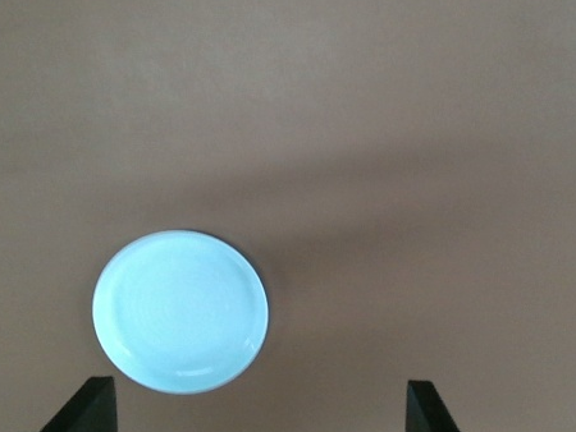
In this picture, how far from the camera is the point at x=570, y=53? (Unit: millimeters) 511 millimetres
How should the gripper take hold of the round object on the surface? It should grasp the object gently by its rim.
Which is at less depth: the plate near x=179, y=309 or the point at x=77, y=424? The point at x=77, y=424
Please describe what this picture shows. A light blue round plate rests on a plain brownish surface, with two dark gripper fingers visible at the bottom edge.
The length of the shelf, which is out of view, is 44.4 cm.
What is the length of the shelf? The length of the shelf is 44.4 cm.
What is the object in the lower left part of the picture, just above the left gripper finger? A light blue plate
